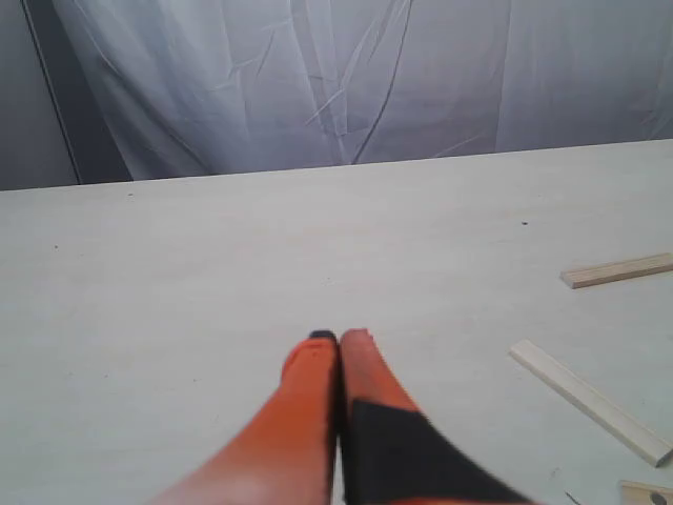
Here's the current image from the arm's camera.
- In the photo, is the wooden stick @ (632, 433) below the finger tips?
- yes
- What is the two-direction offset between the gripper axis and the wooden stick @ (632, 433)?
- right by 179 mm and down by 157 mm
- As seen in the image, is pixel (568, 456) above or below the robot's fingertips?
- below
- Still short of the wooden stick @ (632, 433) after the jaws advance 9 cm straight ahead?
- yes
